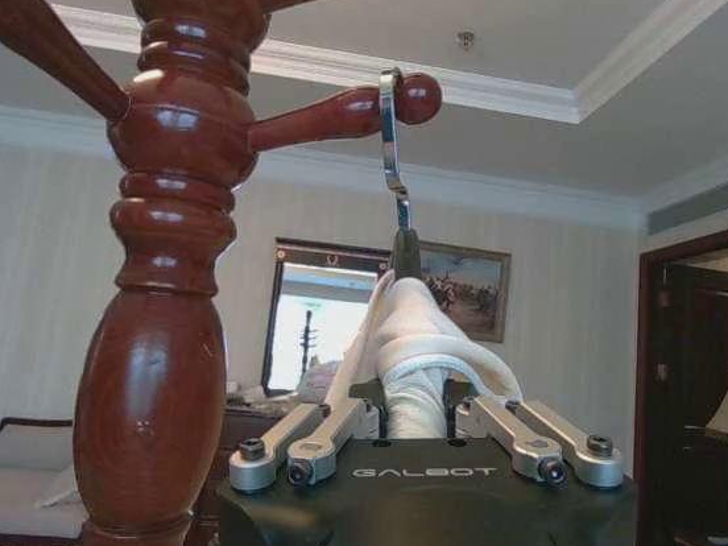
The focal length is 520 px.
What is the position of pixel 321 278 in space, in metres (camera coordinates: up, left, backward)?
(-0.038, 0.268, -3.312)

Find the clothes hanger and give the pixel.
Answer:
(394,176)

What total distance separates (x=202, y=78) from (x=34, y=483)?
3.048 metres

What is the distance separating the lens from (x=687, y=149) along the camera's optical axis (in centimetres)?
280.1

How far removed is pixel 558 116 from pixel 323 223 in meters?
1.558

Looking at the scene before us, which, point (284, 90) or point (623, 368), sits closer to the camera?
point (284, 90)

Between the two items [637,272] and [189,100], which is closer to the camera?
[189,100]

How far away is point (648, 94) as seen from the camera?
2307 millimetres

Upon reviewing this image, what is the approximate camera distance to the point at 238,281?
10.812 ft

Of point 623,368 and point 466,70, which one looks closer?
point 466,70

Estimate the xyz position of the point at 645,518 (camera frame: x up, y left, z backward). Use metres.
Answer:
(-1.549, -1.772, -3.184)

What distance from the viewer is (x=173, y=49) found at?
0.301 meters

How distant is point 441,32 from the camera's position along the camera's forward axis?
7.306 feet

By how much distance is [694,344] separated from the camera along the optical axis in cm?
333.1

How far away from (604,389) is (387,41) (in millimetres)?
2636

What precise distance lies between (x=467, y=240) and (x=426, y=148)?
711mm

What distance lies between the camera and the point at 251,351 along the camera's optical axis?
127.58 inches

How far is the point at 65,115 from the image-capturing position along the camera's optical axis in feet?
10.610
